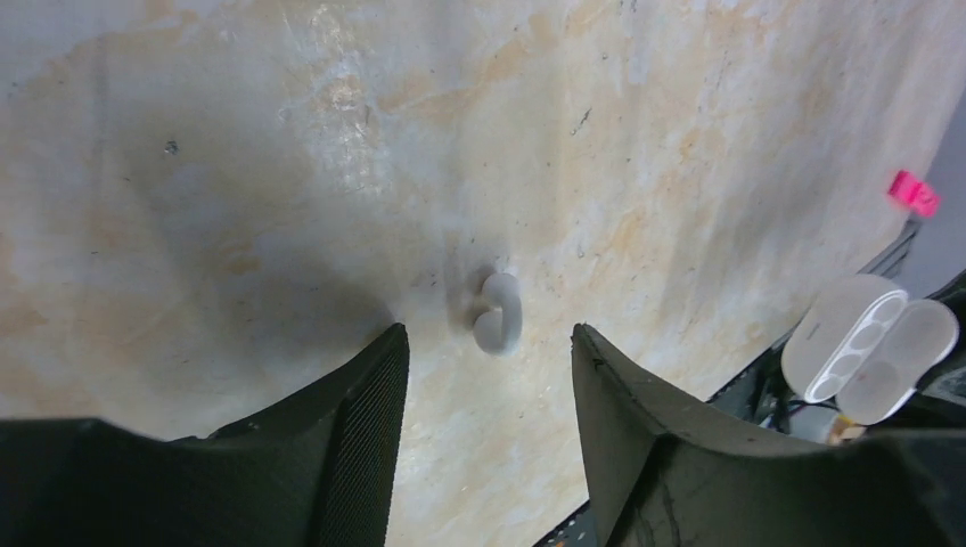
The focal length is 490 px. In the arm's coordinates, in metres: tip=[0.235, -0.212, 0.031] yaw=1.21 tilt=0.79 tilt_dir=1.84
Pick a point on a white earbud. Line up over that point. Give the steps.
White earbud: at (499, 315)
Spot straight below the gripper: (452, 311)
Gap right in the image ≈ 0.014 m
Gap up in the image ≈ -0.003 m
Image right, in the arm's axes = (cos(yaw), sin(yaw)) = (cos(1.21), sin(1.21)) = (0.353, 0.936)
Image up, in the arm's axes = (-sin(yaw), cos(yaw)) = (-0.936, 0.353)
Move = gap right × image right + gap up × image up = 0.014 × (0.353, 0.936) + (-0.003) × (-0.936, 0.353) = (0.008, 0.012) m
New position = tip + move = (0.235, -0.212) + (0.008, 0.012) = (0.243, -0.200) m
Distance to move = √(0.008² + 0.012²) = 0.014 m
Already lined up (within 0.02 m)? 0.014 < 0.02, so yes
